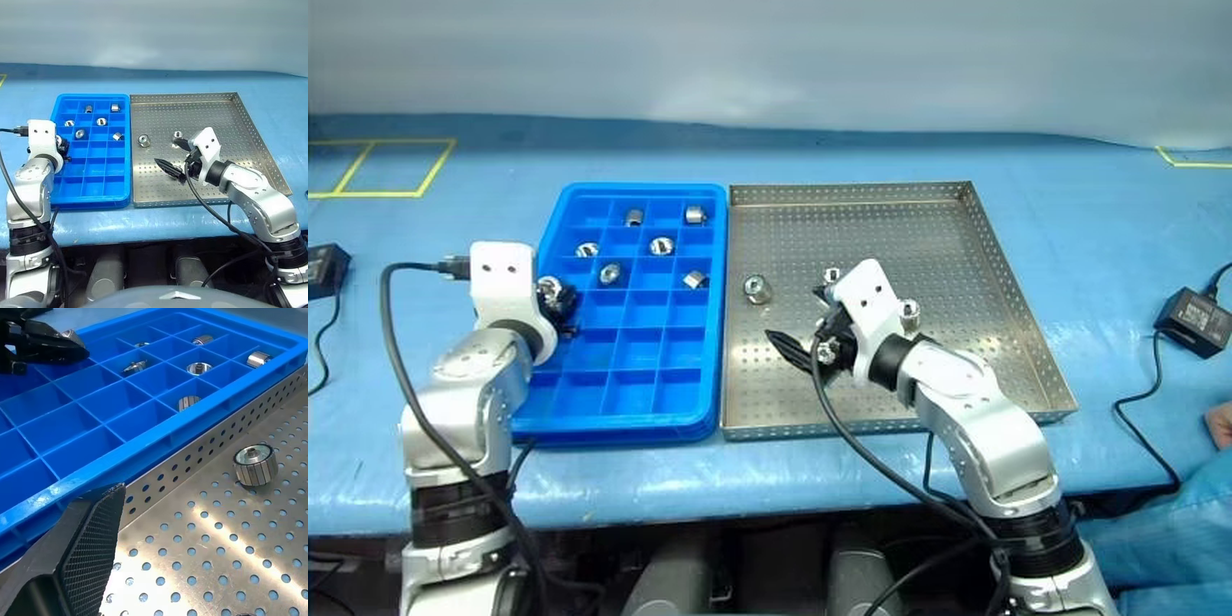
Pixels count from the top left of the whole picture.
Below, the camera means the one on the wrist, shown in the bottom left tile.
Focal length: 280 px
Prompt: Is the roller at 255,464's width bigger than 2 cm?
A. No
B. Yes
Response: B. Yes

